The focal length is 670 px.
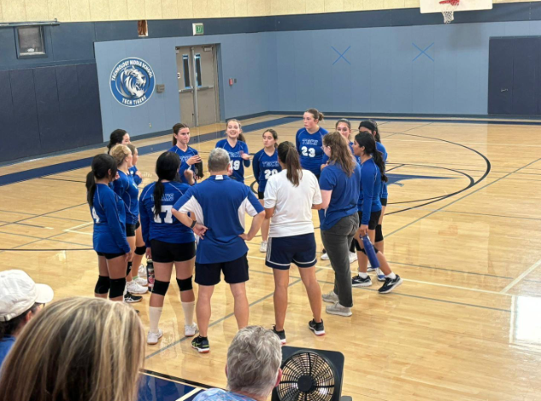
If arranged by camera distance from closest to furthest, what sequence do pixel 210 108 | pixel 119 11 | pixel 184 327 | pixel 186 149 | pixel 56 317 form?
pixel 56 317 < pixel 184 327 < pixel 186 149 < pixel 119 11 < pixel 210 108

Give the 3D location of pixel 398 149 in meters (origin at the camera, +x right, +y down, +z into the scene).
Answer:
(3.15, -1.27, 16.49)

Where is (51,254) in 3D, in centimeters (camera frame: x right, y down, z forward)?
(-297, 73, 913)

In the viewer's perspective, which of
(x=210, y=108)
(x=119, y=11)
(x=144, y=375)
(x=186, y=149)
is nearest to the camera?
(x=144, y=375)

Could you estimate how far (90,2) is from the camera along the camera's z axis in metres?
17.8

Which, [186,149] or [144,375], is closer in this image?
[144,375]

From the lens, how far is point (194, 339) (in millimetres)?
6100

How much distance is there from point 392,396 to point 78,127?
14.6 meters

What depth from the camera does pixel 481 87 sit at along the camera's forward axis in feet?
68.7

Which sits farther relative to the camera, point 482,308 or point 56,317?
point 482,308

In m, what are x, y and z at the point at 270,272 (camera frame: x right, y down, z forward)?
(0.01, 0.87, 8.16)

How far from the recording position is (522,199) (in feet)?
36.5

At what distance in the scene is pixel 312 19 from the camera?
23.3 metres

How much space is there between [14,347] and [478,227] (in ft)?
28.5

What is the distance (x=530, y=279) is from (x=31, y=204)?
8645 mm

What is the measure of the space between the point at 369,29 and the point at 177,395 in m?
18.9

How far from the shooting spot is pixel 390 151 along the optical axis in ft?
53.0

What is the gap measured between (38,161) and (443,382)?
44.6 feet

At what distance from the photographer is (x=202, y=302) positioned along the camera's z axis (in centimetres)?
581

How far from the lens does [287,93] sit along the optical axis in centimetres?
2457

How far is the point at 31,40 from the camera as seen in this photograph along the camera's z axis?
1651 centimetres

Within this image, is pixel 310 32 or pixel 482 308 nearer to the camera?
pixel 482 308

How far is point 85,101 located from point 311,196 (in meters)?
13.4
